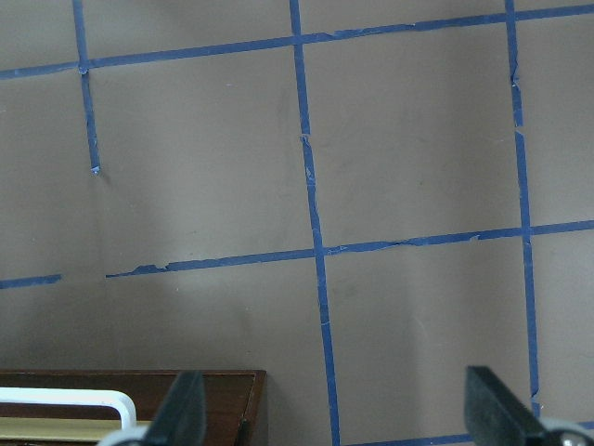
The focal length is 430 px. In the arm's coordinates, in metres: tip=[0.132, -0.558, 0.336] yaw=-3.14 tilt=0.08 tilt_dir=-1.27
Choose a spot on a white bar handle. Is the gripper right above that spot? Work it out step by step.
White bar handle: pixel (21, 395)
Going straight down, the gripper lands at: (318, 269)
Offset right in the picture ~ -0.244 m
Offset up in the picture ~ -0.081 m
Picture right, in the arm's axes = (cos(yaw), sin(yaw)) = (cos(-3.14), sin(-3.14)) = (-1.000, -0.002)
Picture up, in the arm's axes = (-sin(yaw), cos(yaw)) = (0.002, -1.000)
Move = offset right * picture right + offset up * picture up = -0.244 * (-1.000, -0.002) + (-0.081) * (0.002, -1.000) = (0.244, 0.081) m
Target = tip + move = (0.132, -0.558) + (0.244, 0.081) = (0.376, -0.477) m
Length of the move = sqrt(0.244**2 + 0.081**2) = 0.257 m
Lined up (within 0.02 m)? 0.257 >= 0.02, so no
